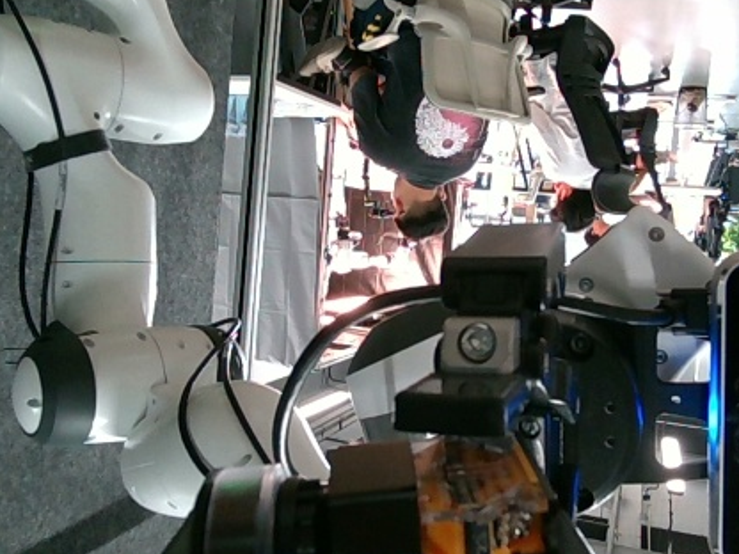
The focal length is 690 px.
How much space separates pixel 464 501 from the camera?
0.12m

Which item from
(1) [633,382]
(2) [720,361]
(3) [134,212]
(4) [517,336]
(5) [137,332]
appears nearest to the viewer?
(4) [517,336]

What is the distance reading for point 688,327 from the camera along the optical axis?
23.4 centimetres

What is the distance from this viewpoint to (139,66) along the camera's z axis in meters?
0.75

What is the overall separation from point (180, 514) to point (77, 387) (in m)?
0.15

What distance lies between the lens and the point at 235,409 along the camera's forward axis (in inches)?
23.17

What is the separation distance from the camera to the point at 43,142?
2.159 feet

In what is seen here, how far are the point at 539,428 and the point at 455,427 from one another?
0.124ft

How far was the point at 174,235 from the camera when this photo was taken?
4.818 ft

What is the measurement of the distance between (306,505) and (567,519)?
0.06 metres

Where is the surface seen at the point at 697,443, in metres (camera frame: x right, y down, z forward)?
(0.116, 0.059, 0.234)

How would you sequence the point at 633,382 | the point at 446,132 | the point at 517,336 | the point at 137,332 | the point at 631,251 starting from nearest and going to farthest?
the point at 517,336 → the point at 633,382 → the point at 631,251 → the point at 137,332 → the point at 446,132

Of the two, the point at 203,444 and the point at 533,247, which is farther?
the point at 203,444

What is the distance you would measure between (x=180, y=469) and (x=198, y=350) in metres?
0.11

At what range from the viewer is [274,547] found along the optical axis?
12.1cm

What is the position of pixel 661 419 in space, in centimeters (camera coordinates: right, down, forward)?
(10.5, 5.1, 23.9)

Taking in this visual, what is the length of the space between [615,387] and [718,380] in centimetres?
3.5

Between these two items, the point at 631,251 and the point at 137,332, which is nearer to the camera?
the point at 631,251

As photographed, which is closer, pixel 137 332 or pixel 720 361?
pixel 720 361

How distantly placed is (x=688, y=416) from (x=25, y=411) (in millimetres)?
522

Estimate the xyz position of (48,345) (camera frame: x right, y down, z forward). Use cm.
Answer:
(-26.3, 5.6, 58.9)

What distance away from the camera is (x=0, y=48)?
62.2cm

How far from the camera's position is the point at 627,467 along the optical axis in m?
0.24
